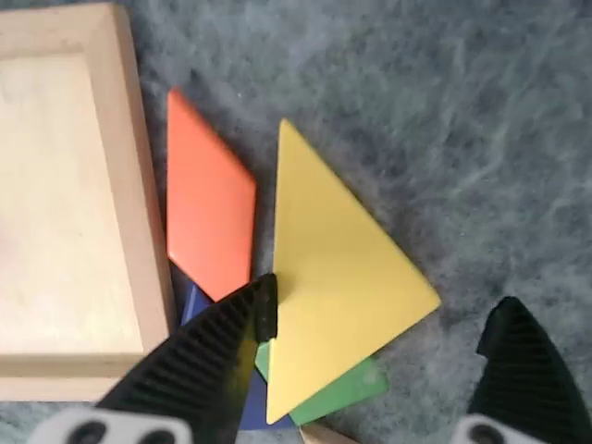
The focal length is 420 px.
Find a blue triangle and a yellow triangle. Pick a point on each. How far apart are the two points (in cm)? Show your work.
Blue triangle: at (198, 301), depth ≈ 12.9 cm
Yellow triangle: at (352, 291), depth ≈ 12.0 cm
Difference across the image ≈ 4.7 cm
Depth difference = 12.9 - 12.0 = 0.9 cm
Distance = √(difference across the image² + depth difference²) = √(4.7² + 0.9²) = 4.8 cm
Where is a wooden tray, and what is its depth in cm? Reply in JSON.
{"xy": [85, 281], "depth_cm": 14.0}
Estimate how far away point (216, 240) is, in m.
0.12
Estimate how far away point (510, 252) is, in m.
0.13
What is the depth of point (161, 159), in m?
0.13
